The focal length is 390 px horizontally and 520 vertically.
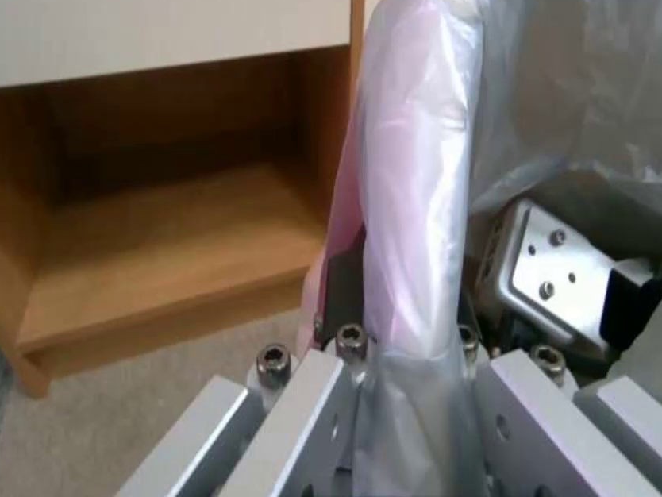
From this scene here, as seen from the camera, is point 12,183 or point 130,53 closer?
point 130,53

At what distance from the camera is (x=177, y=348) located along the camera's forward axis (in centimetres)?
51.1

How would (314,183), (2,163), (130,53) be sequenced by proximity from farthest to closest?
1. (314,183)
2. (2,163)
3. (130,53)

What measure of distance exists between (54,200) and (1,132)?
0.12 m

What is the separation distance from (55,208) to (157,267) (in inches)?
7.59

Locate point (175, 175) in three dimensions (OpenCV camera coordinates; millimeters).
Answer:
(-241, -85, 615)

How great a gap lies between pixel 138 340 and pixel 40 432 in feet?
0.39

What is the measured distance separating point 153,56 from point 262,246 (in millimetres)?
240

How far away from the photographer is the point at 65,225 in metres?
0.54

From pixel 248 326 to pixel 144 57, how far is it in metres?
0.29

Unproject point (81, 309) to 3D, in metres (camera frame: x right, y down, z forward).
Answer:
(-0.287, 0.052, 0.459)

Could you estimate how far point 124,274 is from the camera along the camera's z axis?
491mm

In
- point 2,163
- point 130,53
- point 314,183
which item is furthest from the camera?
point 314,183

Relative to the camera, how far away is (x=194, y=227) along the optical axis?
0.55 metres

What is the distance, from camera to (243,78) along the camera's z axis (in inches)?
25.99

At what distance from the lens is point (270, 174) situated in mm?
620

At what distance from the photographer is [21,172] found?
1.602 ft

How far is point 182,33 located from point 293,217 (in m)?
0.27

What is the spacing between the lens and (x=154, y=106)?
0.64 m

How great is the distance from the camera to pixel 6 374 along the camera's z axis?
1.610ft

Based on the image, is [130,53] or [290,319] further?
[290,319]

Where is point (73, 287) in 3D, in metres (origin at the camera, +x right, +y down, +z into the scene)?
(-0.308, 0.035, 0.478)

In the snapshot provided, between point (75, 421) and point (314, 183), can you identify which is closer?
point (75, 421)
